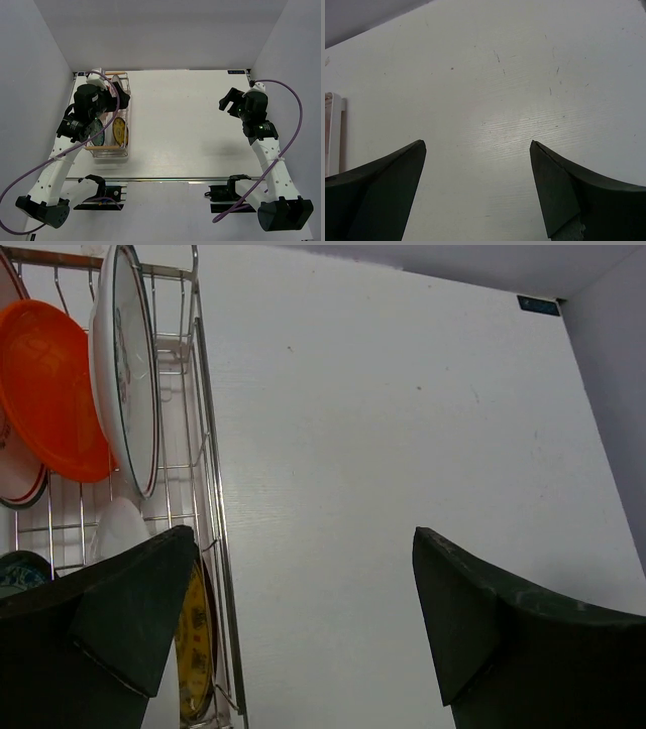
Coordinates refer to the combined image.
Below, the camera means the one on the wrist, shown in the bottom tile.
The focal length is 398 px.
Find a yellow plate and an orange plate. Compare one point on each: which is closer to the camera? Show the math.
Yellow plate: pixel (194, 648), depth ≈ 36.1 cm
Orange plate: pixel (56, 386), depth ≈ 32.3 cm
Comparison: 32.3 < 36.1
Closer: orange plate
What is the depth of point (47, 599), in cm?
7.8
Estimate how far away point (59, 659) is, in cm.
7.3
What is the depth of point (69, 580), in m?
0.092
